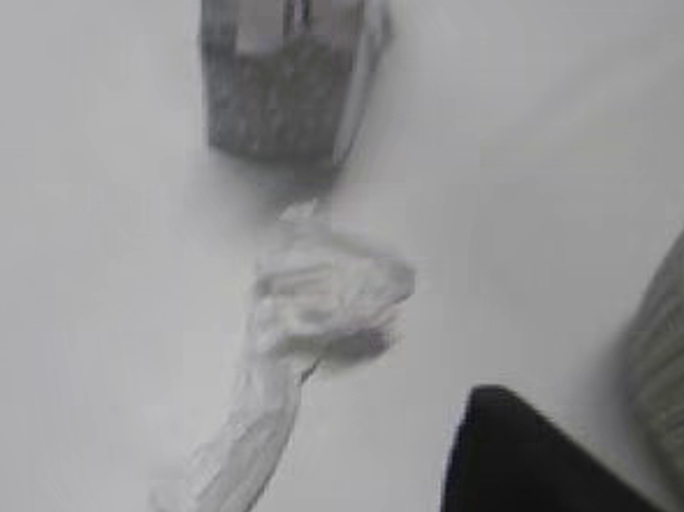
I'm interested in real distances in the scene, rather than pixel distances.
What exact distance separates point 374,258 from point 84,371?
0.281 feet

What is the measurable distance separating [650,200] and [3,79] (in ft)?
0.626

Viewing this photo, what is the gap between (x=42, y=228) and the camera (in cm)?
32.0

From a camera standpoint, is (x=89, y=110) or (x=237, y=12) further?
(x=89, y=110)

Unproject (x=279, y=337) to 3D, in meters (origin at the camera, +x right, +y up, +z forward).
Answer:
(-0.016, -0.021, 0.298)

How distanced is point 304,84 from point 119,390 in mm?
99

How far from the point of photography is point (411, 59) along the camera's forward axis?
34.6 centimetres

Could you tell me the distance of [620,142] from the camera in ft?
1.113

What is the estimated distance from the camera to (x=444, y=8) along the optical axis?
1.158 feet

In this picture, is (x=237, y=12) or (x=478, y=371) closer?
(x=237, y=12)

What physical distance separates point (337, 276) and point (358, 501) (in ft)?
0.193

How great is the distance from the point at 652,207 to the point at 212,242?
12.3 centimetres

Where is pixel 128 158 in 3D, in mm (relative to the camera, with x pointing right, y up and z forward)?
(-62, 29, 329)

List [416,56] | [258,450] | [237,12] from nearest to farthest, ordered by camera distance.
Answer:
1. [237,12]
2. [258,450]
3. [416,56]

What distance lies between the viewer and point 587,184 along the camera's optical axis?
0.334 m

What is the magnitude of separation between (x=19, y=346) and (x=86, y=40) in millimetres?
98

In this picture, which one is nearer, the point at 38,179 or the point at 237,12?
the point at 237,12

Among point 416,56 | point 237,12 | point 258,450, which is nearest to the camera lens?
point 237,12

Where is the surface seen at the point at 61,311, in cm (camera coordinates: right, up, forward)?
(-7.8, -1.6, 31.2)

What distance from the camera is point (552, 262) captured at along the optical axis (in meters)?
0.326

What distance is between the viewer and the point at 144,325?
31.2cm

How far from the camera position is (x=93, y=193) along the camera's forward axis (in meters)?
0.325

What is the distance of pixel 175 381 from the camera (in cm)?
30.6
